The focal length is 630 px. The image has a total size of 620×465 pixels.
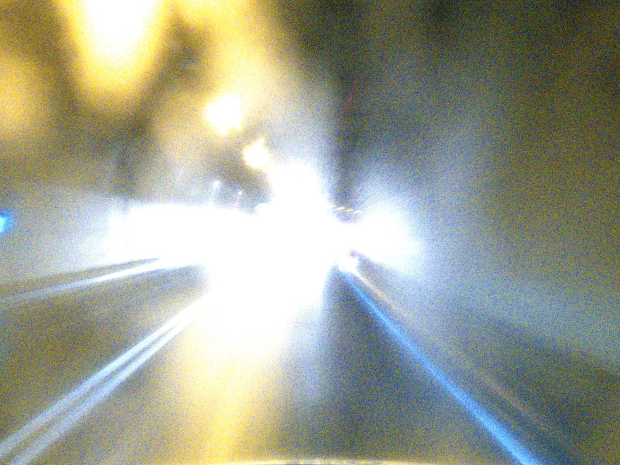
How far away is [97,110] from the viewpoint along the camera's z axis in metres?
17.7

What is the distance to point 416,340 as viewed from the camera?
874cm

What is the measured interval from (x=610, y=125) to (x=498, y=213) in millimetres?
4016

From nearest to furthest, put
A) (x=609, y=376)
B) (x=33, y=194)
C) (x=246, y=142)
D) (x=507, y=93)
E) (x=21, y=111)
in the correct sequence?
(x=609, y=376) < (x=507, y=93) < (x=21, y=111) < (x=33, y=194) < (x=246, y=142)

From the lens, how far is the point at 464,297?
38.6 feet

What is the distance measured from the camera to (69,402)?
18.5ft

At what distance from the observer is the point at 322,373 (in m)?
6.85

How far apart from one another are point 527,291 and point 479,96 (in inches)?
140

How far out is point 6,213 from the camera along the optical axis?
1528 centimetres

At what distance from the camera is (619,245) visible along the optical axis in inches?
256

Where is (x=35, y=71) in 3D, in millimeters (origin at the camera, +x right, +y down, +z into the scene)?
(-6073, -3386, 13751)

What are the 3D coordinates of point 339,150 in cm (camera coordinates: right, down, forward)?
(141, -370, 2960)

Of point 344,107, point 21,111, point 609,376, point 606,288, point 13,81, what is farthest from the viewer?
point 344,107

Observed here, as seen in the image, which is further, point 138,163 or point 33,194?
point 138,163

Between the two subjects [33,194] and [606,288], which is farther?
[33,194]

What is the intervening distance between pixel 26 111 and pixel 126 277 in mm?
6072

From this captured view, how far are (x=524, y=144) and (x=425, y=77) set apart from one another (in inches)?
189

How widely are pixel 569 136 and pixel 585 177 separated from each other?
644 millimetres

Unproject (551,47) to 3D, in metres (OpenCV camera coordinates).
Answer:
(2.97, -2.17, 7.71)

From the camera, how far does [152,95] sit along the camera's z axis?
664 inches

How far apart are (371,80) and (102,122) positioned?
357 inches

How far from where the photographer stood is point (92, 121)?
1917cm

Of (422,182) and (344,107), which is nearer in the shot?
(422,182)
